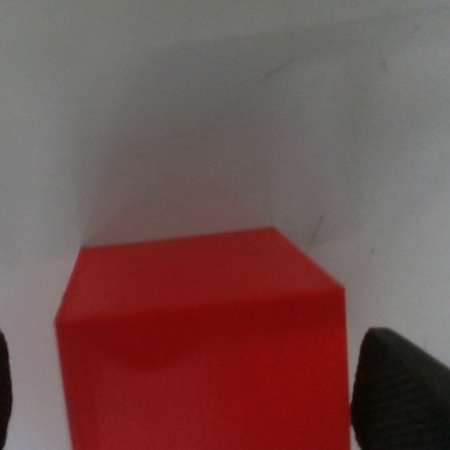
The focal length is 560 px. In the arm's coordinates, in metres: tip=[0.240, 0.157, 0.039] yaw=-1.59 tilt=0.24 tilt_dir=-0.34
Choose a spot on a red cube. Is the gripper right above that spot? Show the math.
Red cube: at (203, 338)
Spot straight below the gripper: (176, 380)
Gap right in the image ≈ 0.003 m
Gap up in the image ≈ 0.014 m
Image right, in the arm's axes = (cos(yaw), sin(yaw)) = (cos(-1.59), sin(-1.59)) = (-0.019, -1.000)
Image up, in the arm's axes = (-sin(yaw), cos(yaw)) = (1.000, -0.019)
Move = gap right × image right + gap up × image up = 0.003 × (-0.019, -1.000) + 0.014 × (1.000, -0.019) = (0.014, -0.003) m
New position = tip + move = (0.240, 0.157) + (0.014, -0.003) = (0.254, 0.154) m
Length of the move = √(0.014² + (-0.003)²) = 0.014 m
Lined up (within 0.02 m)? 0.014 < 0.02, so yes
